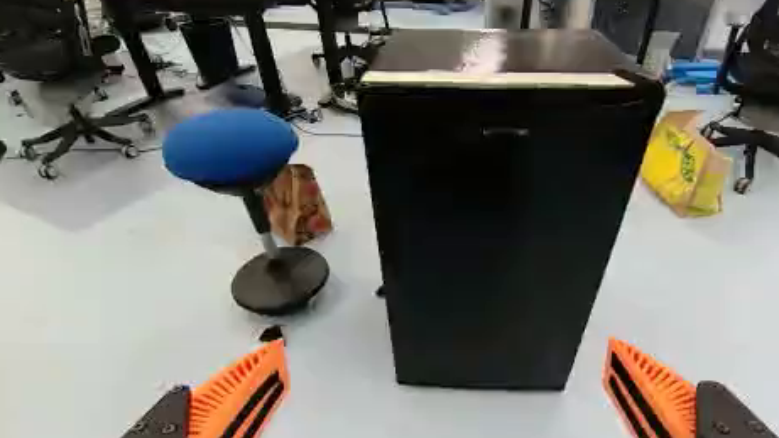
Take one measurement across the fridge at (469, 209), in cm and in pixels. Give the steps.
True span ≈ 44.3 cm
Opposite edges: (374, 209), (626, 209)
Apparent span = 626 - 374 = 252 px
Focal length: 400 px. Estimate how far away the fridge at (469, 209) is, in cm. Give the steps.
Distance = focal length × true span / apparent span = 400 × 44.3 / 252 = 70.3 cm
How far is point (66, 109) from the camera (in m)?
2.322
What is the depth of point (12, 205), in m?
1.833
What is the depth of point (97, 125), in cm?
220.5
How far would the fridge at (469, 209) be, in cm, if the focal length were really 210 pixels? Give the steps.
Distance = focal length × true span / apparent span = 210 × 44.3 / 252 = 36.9 cm
